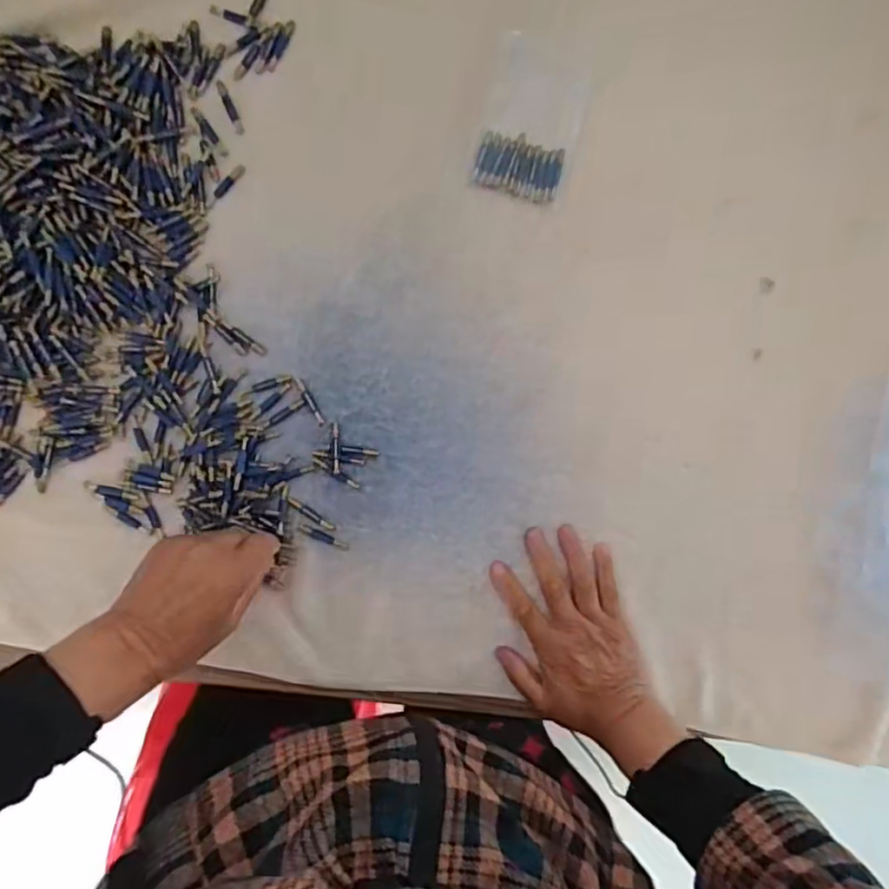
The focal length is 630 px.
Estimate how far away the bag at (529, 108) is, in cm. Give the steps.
Edges: (550, 46), (513, 198)
True size ≈ 12.2 cm
Apparent size = √((550 - 513)² + (198 - 46)²) = 156 px
Distance = focal length × true size / apparent size = 630 × 12.2 / 156 = 49.3 cm
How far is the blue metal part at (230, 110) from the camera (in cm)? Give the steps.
Edges: (217, 81), (242, 133)
True size ≈ 4.4 cm
Apparent size = √((242 - 217)² + (133 - 81)²) = 58 px
Distance = focal length × true size / apparent size = 630 × 4.4 / 58 = 47.8 cm
